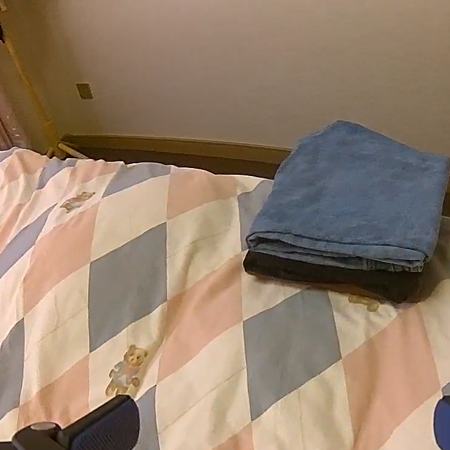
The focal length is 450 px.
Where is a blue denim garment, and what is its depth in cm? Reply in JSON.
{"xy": [355, 198], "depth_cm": 59.7}
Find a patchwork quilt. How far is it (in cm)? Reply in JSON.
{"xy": [38, 288], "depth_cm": 62.2}
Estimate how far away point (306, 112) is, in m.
1.580
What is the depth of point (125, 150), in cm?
200.6
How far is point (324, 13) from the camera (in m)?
1.253
